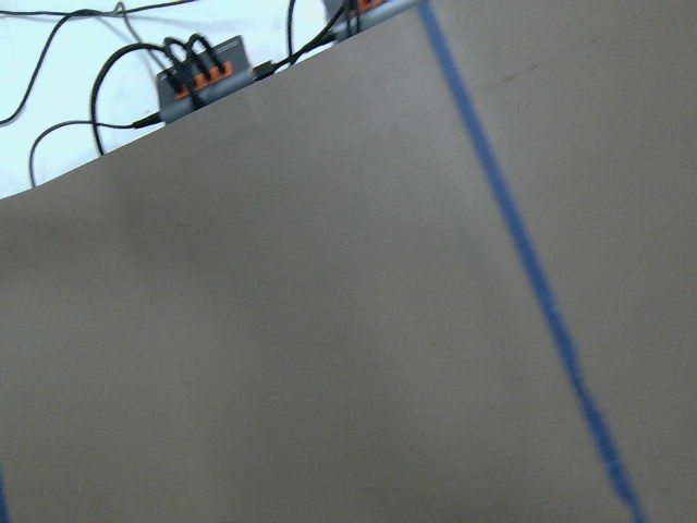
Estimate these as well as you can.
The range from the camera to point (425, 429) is 35 centimeters.
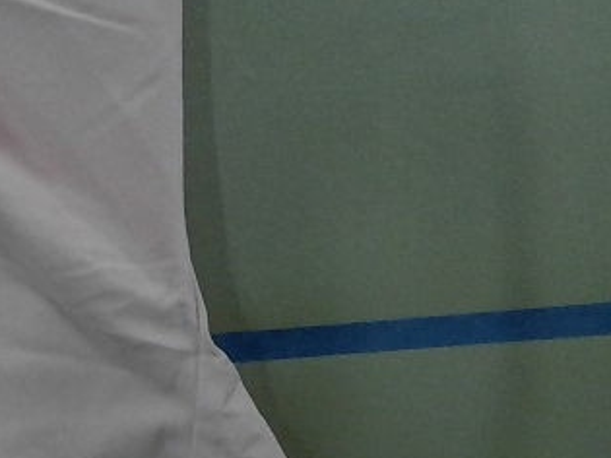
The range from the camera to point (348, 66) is 29 centimeters.
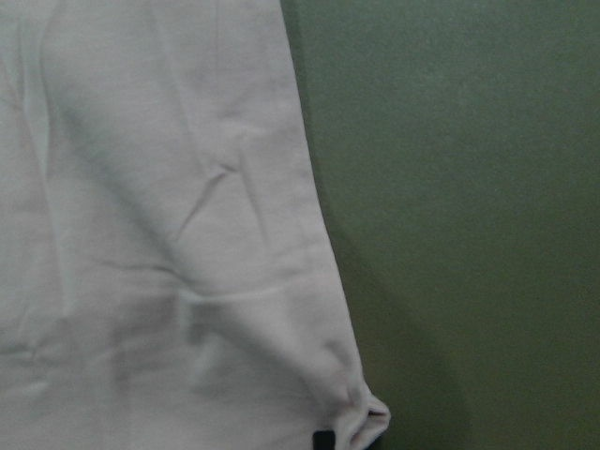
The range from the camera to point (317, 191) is 16 centimeters.
